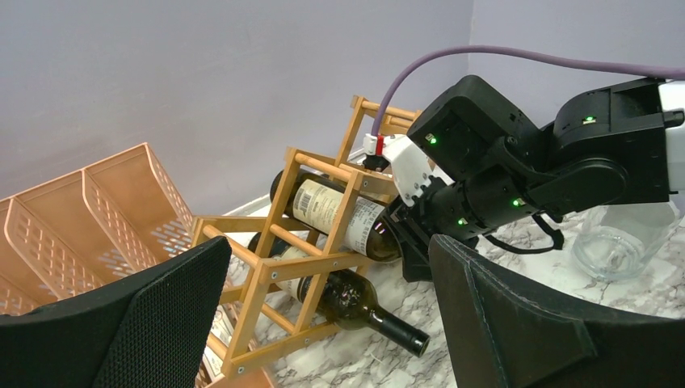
Operator: How far ahead of your fingertips is the wooden wine rack near (270, 271), counting only the way the gripper faces?
Robot: 0.079 m
Operator: The bottle near (348, 306): still ahead of the fingertips after they advance 0.05 m in the direction they face? Yes or no?
Robot: yes
Operator: In which lateral direction, left or right, does the bottle near (348, 306) sit relative to the gripper?
Robot: right
